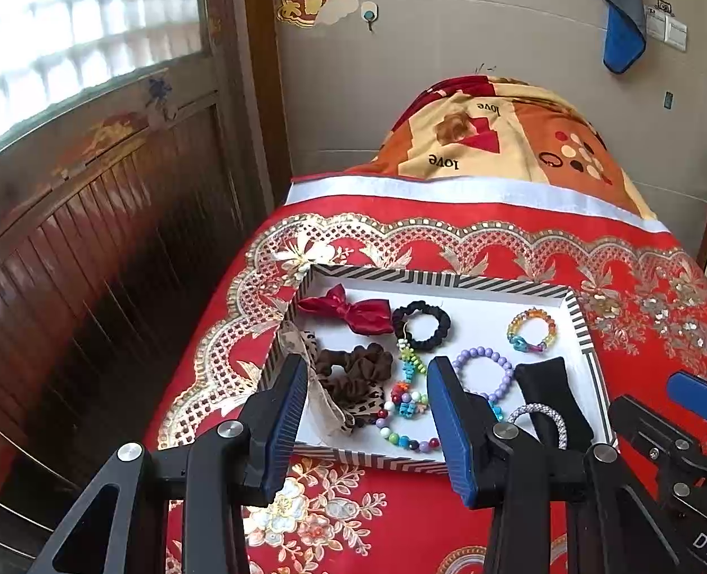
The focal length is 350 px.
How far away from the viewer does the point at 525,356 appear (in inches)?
13.52

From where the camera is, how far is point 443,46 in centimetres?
61.9

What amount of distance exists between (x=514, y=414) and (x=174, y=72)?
642 millimetres

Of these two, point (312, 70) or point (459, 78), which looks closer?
point (459, 78)

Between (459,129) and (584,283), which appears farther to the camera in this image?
(459,129)

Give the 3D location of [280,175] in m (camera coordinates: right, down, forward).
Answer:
(-0.188, -0.285, 0.844)

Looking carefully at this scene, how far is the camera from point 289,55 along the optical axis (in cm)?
68.2

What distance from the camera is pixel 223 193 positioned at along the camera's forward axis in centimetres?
65.8

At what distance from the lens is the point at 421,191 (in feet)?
1.721

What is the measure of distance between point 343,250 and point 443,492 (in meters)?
0.337

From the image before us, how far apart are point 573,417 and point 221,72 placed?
0.768m

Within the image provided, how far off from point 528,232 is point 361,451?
384 millimetres

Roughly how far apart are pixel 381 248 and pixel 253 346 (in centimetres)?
21.7

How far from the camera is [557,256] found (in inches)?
17.68

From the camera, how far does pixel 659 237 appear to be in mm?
454

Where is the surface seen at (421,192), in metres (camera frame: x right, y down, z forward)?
(0.106, -0.148, 0.523)

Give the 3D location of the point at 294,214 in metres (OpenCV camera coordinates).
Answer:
(-0.093, -0.113, 0.534)

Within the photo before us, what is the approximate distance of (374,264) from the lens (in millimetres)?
468

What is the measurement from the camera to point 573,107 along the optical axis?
0.610 m

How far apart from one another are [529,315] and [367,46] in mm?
662

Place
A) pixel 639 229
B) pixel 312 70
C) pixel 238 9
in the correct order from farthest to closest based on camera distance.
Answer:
pixel 312 70
pixel 238 9
pixel 639 229

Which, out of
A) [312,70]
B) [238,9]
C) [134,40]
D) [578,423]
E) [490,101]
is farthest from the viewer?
[312,70]

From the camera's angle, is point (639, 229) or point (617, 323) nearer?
point (617, 323)
